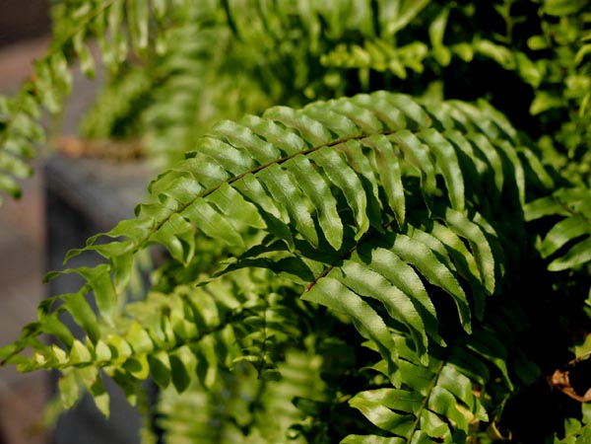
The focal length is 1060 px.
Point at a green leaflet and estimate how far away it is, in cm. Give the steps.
Location: (359, 318)
Endpoints: (319, 280), (400, 381)
Span in the image = sqrt((400 - 319)^2 + (381 - 280)^2) = 129 px
Actual span ≈ 5.0 cm
Depth = focal length * actual span / span in the image = 1060 * 5.0 / 129 = 41.1 cm
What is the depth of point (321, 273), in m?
0.42
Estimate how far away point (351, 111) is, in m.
0.49
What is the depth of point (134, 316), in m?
0.52
